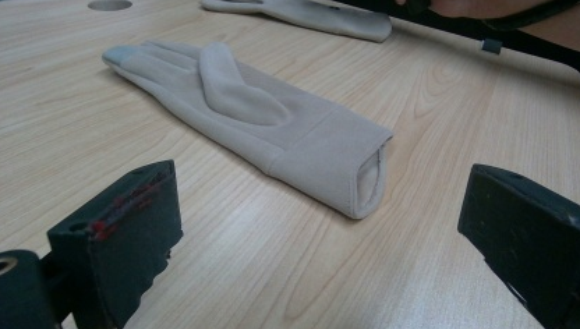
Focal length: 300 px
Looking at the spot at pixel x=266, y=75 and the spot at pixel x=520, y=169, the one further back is the spot at pixel x=266, y=75.
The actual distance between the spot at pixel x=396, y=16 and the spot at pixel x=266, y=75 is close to 307mm.
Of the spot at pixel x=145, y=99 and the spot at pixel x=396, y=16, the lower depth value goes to the spot at pixel x=145, y=99.
